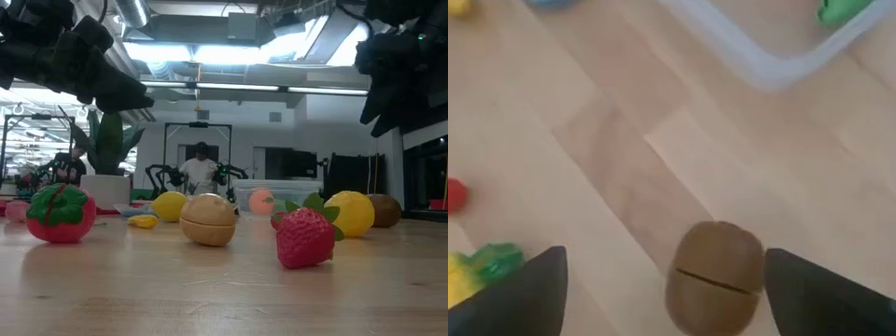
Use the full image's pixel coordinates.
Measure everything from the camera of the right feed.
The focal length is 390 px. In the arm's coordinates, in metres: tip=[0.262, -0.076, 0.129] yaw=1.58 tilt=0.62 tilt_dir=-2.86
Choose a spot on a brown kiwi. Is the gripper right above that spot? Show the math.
Brown kiwi: at (715, 279)
Where the gripper would land: (691, 283)
Gap right in the picture ≈ 0.012 m
Gap up in the picture ≈ 0.002 m
Picture right, in the arm's axes = (cos(yaw), sin(yaw)) = (cos(1.58), sin(1.58)) = (-0.009, 1.000)
Picture up, in the arm's axes = (-sin(yaw), cos(yaw)) = (-1.000, -0.009)
Move = gap right · picture right + gap up · picture up = 0.012 · (-0.009, 1.000) + 0.002 · (-1.000, -0.009) = (-0.002, 0.012) m
Target = tip + move = (0.262, -0.076) + (-0.002, 0.012) = (0.260, -0.064) m
Length of the move = √((-0.002)² + 0.012²) = 0.012 m
Lined up (within 0.02 m)? 0.012 < 0.02, so yes
